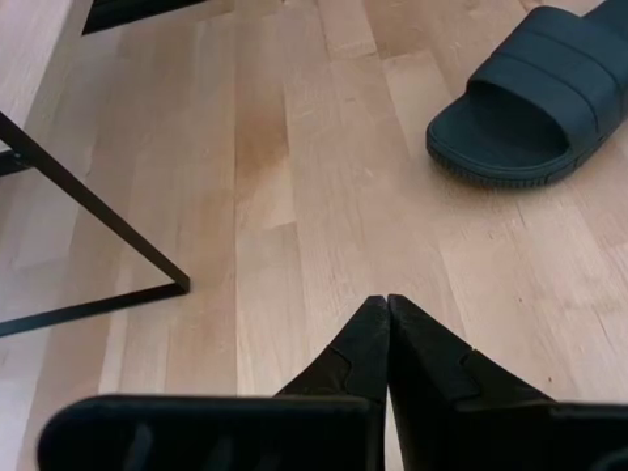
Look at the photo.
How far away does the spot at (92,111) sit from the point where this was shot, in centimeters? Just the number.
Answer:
45.2
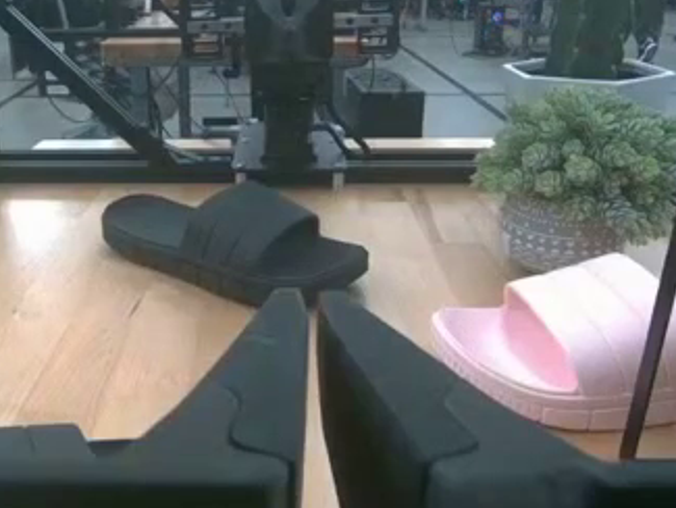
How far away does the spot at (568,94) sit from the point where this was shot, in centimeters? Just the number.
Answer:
53.5
